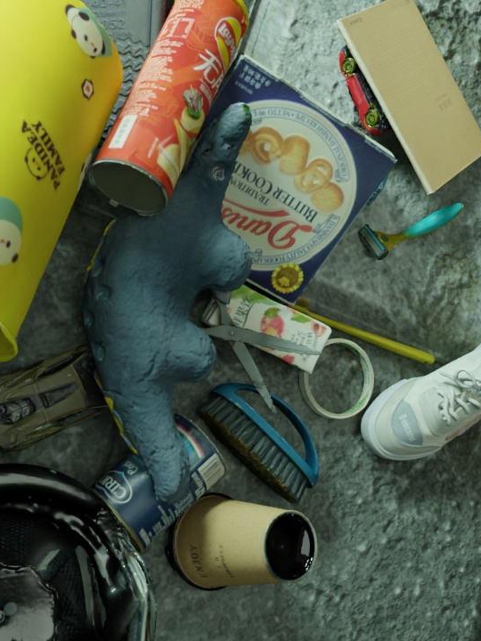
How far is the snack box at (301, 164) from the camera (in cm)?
79.2
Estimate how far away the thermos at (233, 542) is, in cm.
75.1
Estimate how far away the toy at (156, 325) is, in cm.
72.5
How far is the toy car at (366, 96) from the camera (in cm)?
90.5
